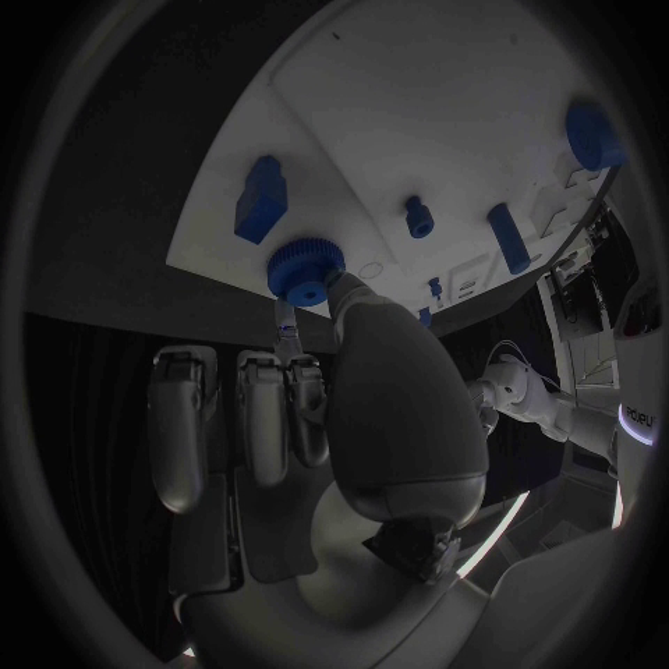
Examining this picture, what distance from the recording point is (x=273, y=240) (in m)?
0.111

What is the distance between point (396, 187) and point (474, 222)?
0.073m

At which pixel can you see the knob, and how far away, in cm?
[305, 272], 12.0 cm

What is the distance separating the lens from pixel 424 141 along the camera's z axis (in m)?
0.054

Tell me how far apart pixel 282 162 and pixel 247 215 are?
29 millimetres

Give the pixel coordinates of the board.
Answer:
[418, 112]

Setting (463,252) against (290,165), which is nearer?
(290,165)

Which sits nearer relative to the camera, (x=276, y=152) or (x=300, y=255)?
(x=276, y=152)

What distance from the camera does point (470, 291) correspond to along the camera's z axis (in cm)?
24.5

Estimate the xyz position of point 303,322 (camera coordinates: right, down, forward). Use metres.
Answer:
(-0.038, -0.013, 0.258)

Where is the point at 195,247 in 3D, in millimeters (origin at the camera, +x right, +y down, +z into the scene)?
(-85, -44, 95)

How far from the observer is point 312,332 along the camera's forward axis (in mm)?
304

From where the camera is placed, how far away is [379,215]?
0.293 feet

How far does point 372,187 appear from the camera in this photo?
0.074m

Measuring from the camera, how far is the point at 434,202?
0.276 ft

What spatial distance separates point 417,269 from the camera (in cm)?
14.8

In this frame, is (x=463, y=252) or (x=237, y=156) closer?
(x=237, y=156)

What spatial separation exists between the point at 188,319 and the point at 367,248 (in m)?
0.200

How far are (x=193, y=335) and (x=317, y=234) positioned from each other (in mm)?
210
